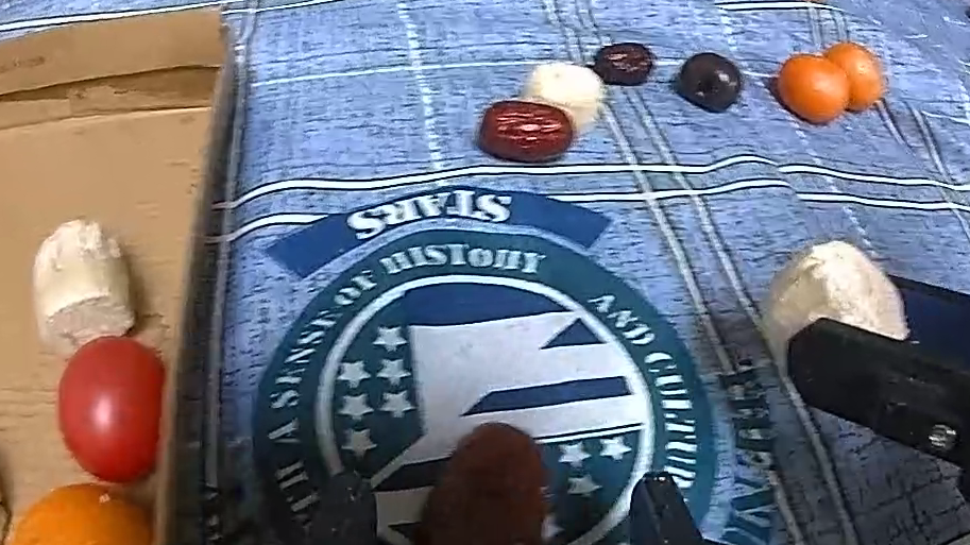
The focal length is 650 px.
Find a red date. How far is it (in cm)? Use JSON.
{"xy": [483, 522], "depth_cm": 12.9}
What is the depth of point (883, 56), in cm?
30.3
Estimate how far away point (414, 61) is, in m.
0.249
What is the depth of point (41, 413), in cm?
13.6
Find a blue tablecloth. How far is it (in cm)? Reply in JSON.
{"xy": [455, 28], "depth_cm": 26.3}
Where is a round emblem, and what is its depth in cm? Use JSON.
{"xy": [487, 394], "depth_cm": 16.6}
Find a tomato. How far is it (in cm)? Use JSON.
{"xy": [112, 394], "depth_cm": 11.7}
